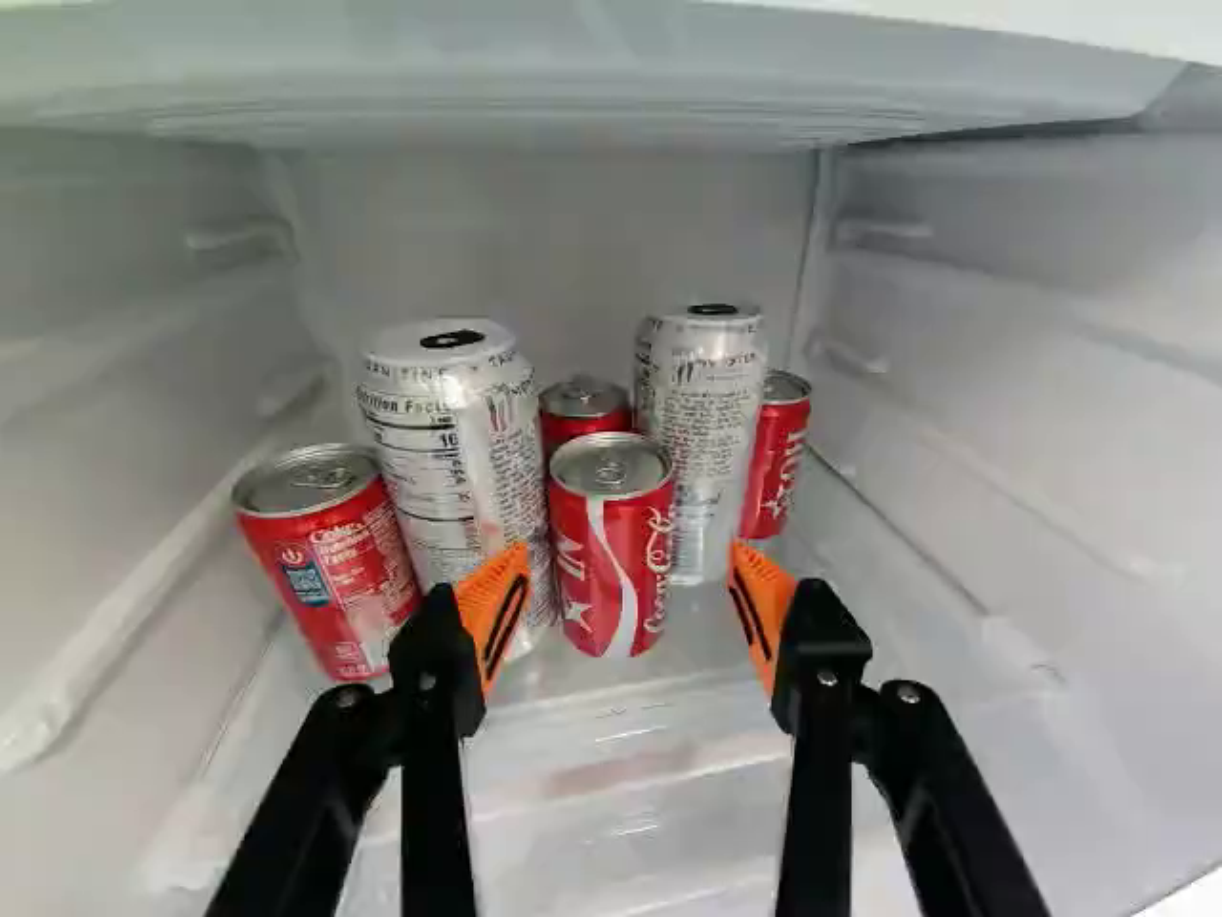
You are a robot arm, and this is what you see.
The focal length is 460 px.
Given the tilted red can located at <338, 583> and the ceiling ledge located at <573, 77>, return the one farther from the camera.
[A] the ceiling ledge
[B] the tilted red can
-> B
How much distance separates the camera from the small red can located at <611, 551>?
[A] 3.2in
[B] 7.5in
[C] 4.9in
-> B
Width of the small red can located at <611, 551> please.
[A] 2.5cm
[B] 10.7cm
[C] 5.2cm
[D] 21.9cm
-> C
